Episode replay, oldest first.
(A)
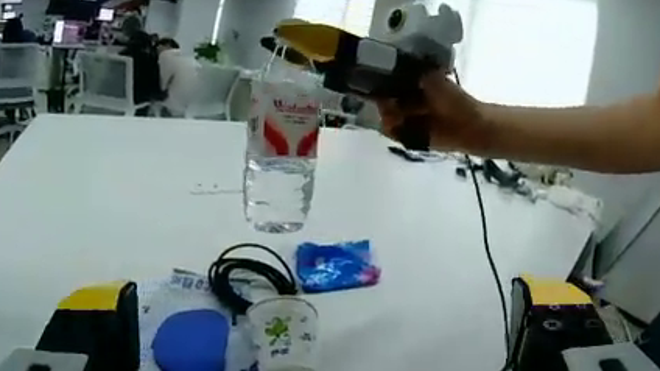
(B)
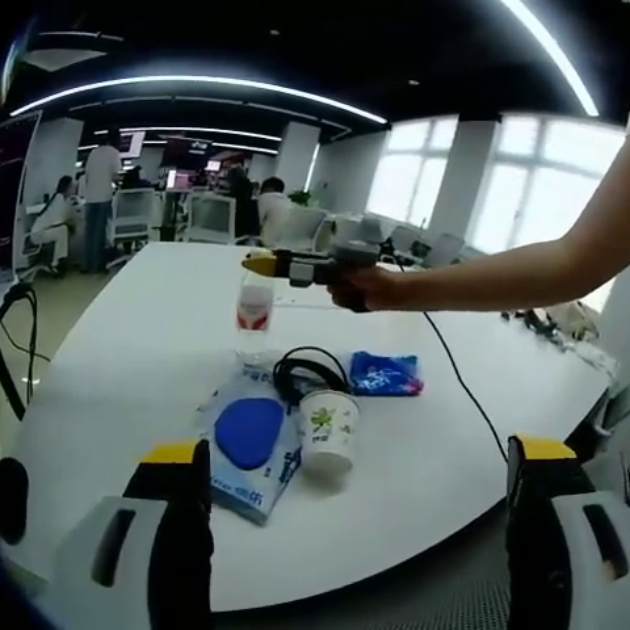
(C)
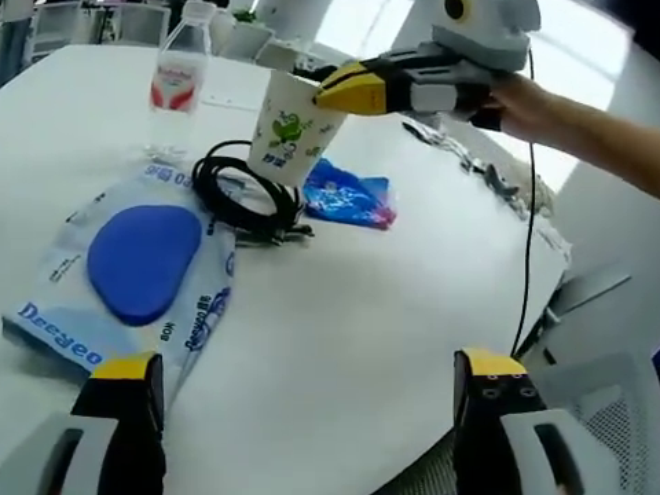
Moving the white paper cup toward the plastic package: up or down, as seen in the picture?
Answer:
Down
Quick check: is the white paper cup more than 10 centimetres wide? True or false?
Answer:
False
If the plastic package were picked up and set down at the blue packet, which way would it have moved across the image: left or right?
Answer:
Right
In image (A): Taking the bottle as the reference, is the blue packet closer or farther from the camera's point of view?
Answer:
Farther
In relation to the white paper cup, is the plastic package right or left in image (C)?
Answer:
Left
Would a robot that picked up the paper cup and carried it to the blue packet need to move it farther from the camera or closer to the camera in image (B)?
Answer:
Farther
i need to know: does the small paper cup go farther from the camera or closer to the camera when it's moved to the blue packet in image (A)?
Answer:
Farther
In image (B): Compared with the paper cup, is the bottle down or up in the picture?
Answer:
Up
